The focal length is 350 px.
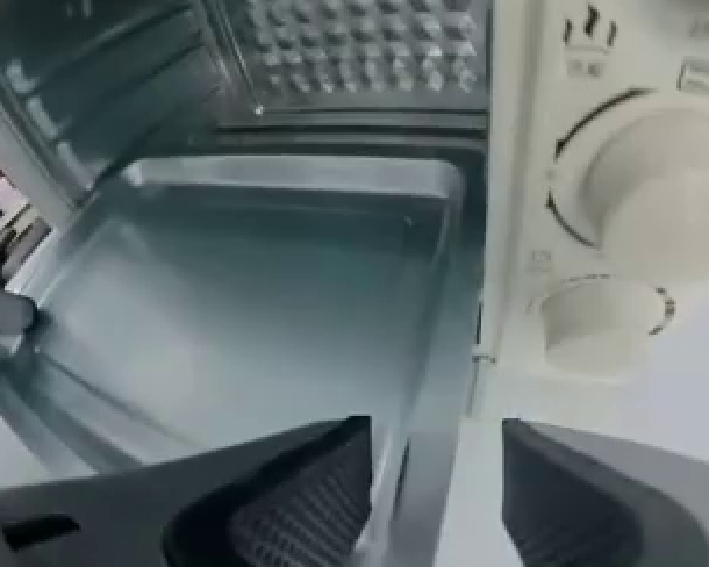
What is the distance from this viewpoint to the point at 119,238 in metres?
0.248

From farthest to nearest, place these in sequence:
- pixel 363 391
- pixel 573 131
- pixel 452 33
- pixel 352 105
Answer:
pixel 352 105
pixel 452 33
pixel 363 391
pixel 573 131

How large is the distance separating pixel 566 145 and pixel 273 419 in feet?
0.489

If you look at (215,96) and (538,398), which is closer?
(538,398)

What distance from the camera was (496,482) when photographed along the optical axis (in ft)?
0.544

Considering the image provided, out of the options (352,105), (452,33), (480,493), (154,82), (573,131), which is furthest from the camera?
(352,105)

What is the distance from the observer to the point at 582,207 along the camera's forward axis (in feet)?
0.237

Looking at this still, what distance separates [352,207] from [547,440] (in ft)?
0.477

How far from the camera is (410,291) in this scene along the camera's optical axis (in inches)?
5.97

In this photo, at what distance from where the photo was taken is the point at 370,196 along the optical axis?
7.39 inches

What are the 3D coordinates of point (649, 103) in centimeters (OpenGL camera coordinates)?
(5.6, 3.5, -4.6)

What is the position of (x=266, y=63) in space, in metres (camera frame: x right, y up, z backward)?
(-0.107, 0.238, -0.347)

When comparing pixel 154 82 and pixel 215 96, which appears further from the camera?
pixel 215 96

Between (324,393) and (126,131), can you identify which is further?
(126,131)

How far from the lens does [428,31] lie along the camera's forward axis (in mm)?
255

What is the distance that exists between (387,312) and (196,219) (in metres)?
0.155

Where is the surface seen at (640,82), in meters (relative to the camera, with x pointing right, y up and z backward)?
(0.052, 0.037, -0.044)

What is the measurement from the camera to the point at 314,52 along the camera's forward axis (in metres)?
0.317

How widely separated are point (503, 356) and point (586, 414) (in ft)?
0.239

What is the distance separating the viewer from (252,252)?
0.196m

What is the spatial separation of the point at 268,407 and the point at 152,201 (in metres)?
0.202

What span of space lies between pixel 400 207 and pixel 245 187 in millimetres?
116

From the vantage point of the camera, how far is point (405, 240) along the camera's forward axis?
0.163m
